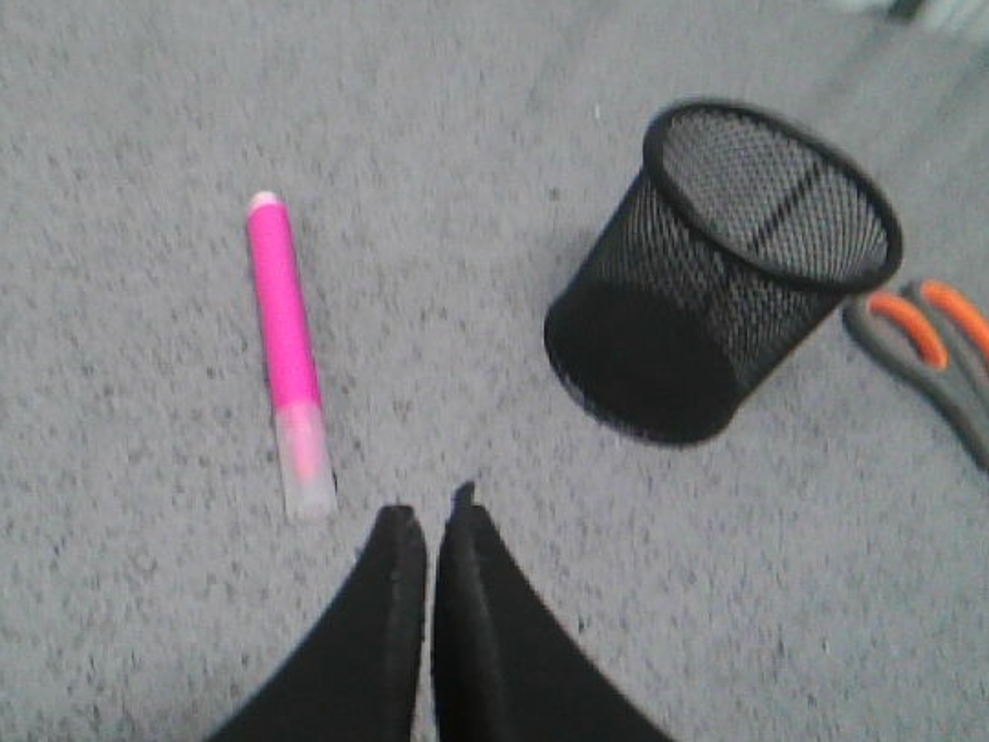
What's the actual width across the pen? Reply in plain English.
Width-wise, the pen comes in at 1.5 centimeters.
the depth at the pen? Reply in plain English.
By my estimate, the pen is 26.8 centimeters from the camera.
